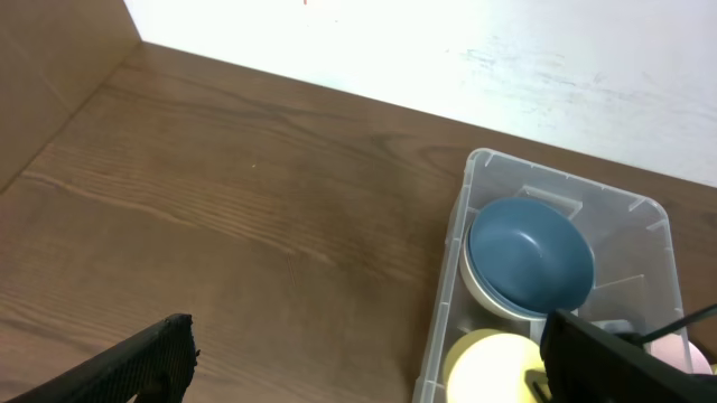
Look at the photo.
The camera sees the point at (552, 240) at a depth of 506 millimetres.
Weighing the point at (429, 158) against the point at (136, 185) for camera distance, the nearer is the point at (136, 185).
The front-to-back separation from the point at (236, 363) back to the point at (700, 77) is 73 millimetres.
